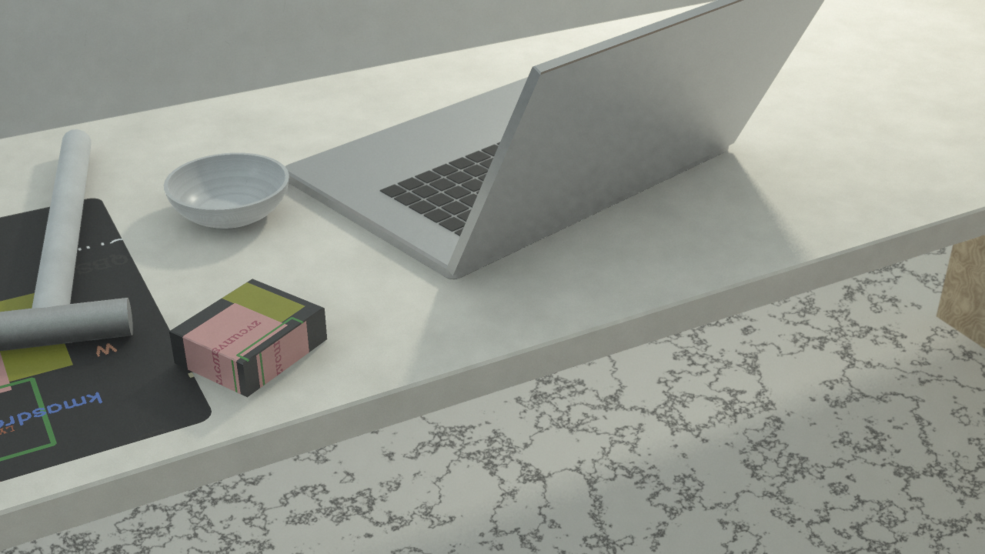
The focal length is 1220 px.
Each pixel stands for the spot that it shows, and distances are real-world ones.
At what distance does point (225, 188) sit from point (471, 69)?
34.6 centimetres

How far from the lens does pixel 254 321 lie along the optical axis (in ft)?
2.716

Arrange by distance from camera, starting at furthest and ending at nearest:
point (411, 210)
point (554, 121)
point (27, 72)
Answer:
point (27, 72) → point (411, 210) → point (554, 121)

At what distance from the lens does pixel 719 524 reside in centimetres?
159.4

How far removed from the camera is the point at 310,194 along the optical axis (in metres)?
1.034

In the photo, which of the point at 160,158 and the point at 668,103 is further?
the point at 160,158

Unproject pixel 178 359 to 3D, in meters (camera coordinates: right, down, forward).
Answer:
(-0.213, 0.056, 0.828)

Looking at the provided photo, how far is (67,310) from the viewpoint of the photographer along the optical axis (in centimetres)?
84.2

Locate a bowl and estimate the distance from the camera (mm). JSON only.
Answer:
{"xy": [227, 188], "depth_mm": 1034}

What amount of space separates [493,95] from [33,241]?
450 millimetres

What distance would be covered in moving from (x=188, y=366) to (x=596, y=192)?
352 mm

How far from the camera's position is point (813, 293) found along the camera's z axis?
6.776 ft

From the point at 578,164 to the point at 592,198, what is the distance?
78 millimetres

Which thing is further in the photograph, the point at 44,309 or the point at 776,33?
the point at 776,33

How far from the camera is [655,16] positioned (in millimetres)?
1410

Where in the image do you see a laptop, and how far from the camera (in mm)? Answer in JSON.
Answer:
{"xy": [560, 136], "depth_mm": 853}

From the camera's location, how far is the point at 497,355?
2.768 feet

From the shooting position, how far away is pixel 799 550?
1.554 meters

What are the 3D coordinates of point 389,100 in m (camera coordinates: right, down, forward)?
(-0.101, -0.174, 1.208)
